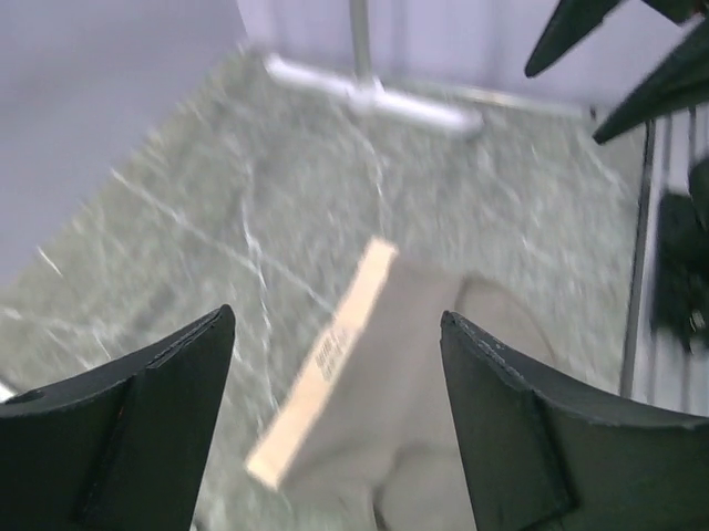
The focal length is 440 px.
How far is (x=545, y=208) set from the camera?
0.54m

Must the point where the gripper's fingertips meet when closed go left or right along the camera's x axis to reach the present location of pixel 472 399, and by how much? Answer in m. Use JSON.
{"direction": "right", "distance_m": 0.036}

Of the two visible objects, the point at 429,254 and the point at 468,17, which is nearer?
the point at 429,254

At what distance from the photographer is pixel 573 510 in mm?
65

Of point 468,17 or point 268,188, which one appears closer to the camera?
point 268,188

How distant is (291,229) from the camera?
1.815ft

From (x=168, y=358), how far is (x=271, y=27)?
84.3 cm

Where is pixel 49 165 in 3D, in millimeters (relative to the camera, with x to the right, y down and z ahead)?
(-395, -134, 558)

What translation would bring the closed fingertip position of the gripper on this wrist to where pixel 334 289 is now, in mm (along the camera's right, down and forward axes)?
(-16, 6, 350)

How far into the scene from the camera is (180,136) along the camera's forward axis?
2.214 ft

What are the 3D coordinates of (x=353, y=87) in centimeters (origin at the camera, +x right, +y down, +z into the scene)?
(0.1, -27.4, 65.7)

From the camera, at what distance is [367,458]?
1.302 ft

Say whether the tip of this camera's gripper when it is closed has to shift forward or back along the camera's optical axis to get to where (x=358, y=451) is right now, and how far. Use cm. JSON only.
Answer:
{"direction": "forward", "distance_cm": 25.1}

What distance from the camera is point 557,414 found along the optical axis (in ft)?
0.21

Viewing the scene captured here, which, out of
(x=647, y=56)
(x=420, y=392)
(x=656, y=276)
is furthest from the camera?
(x=647, y=56)

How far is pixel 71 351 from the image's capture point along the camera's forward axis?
481 millimetres

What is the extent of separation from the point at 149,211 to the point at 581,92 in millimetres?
666

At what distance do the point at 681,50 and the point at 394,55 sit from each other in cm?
60.7

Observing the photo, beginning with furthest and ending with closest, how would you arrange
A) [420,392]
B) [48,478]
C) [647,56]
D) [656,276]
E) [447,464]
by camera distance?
[647,56]
[656,276]
[420,392]
[447,464]
[48,478]

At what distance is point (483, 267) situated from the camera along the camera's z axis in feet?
1.64

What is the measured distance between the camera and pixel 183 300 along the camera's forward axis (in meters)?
0.51

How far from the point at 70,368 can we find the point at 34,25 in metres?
0.40

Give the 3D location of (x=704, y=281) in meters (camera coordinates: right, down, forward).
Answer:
(0.367, 0.014, 0.448)

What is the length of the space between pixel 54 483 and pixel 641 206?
2.045 ft

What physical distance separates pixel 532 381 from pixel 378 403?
0.35 m

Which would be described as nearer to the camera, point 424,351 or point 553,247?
point 424,351

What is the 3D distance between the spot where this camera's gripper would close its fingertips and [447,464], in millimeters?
301
